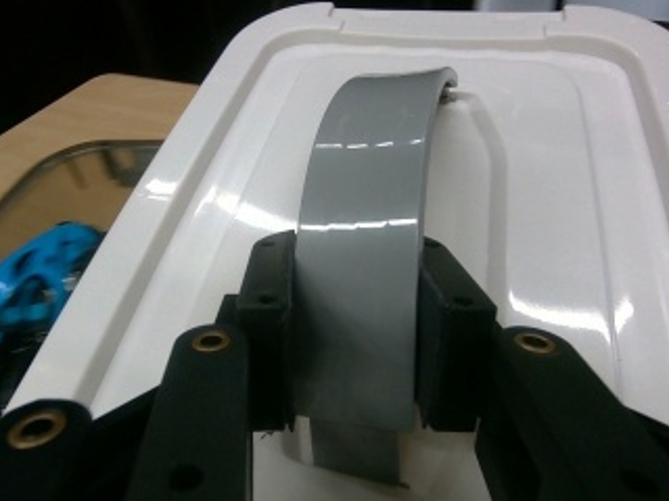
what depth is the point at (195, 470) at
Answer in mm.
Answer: approximately 47 millimetres
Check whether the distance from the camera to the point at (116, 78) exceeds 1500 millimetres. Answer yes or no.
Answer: no
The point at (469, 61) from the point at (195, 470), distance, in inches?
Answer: approximately 7.7 inches
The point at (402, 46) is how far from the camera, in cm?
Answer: approximately 20.4 centimetres
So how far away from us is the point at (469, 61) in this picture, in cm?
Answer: approximately 19.7 centimetres
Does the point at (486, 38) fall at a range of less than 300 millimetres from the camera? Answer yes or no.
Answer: yes
